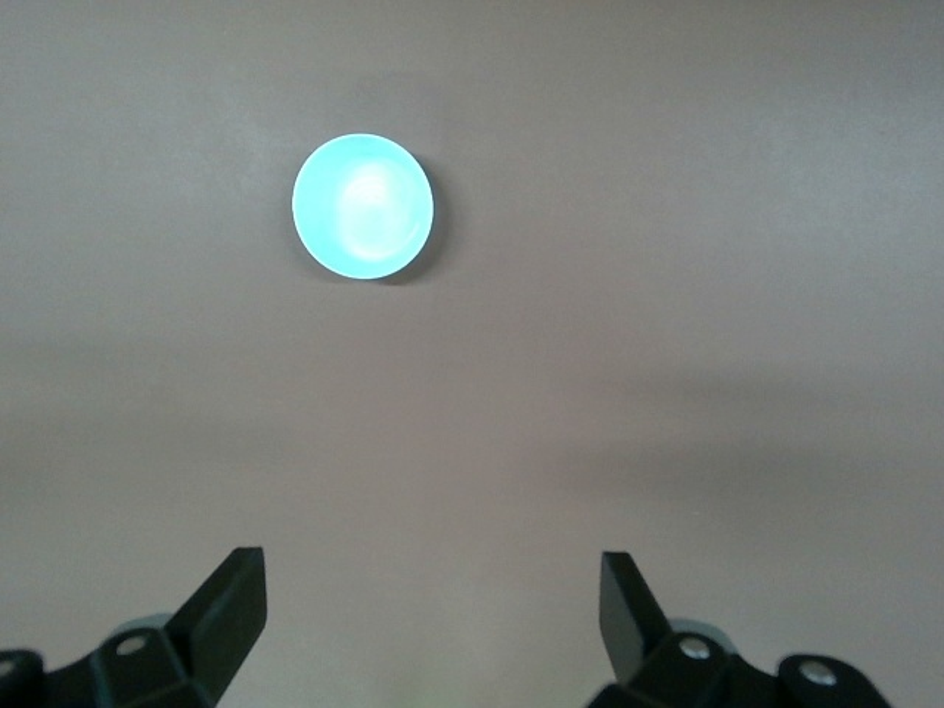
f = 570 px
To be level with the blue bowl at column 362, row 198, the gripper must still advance 364 mm.
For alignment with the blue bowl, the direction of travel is left.
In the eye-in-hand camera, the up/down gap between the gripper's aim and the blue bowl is 159 mm up.
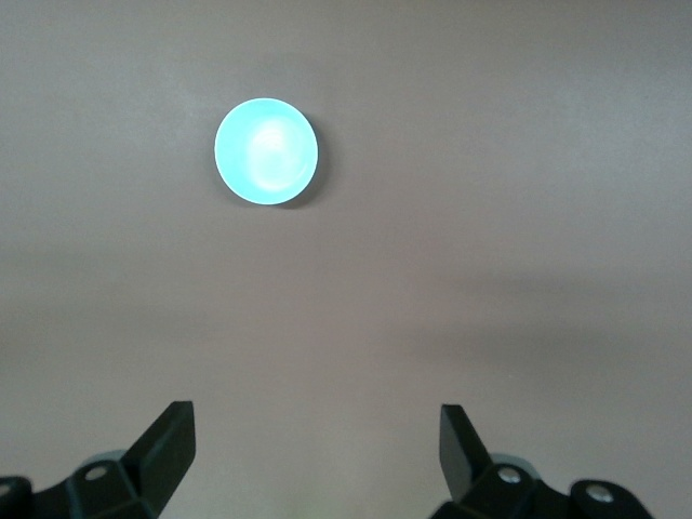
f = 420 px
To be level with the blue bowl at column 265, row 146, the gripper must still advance 365 mm.
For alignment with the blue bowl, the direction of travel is left.
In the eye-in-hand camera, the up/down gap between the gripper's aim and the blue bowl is 158 mm up.
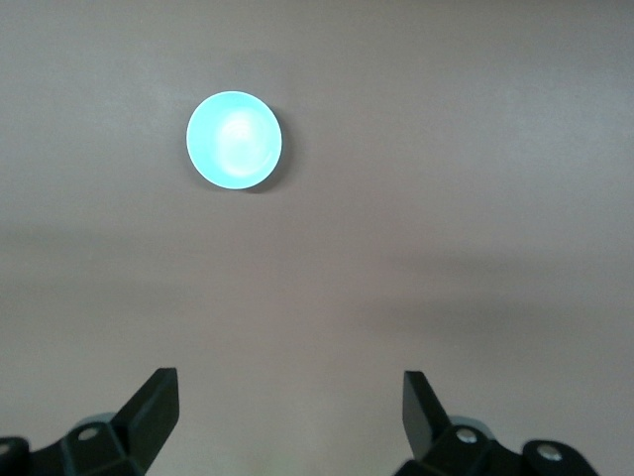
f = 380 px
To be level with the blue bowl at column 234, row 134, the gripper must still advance 363 mm.
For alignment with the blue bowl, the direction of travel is left.
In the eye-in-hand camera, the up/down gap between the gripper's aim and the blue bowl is 158 mm up.
